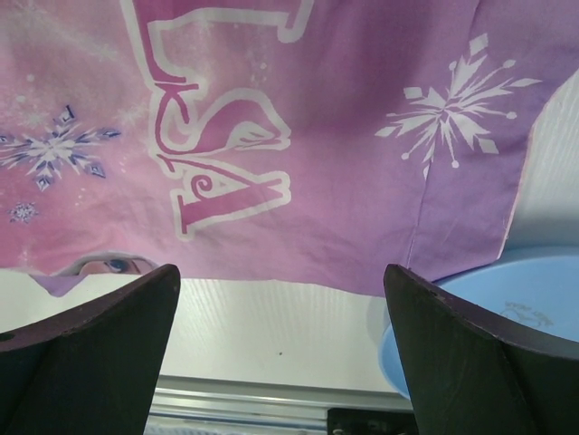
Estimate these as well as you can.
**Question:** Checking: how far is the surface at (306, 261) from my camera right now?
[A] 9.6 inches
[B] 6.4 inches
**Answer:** A

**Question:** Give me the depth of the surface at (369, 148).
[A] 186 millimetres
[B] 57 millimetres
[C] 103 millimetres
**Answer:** A

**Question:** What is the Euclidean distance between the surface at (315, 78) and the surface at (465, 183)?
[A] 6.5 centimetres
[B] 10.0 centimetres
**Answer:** B

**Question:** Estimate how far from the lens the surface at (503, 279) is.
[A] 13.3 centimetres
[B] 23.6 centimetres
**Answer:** B

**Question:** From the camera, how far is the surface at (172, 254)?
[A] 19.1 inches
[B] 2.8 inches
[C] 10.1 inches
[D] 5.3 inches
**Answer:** C

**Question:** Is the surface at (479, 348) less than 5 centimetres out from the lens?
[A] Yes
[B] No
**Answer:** B

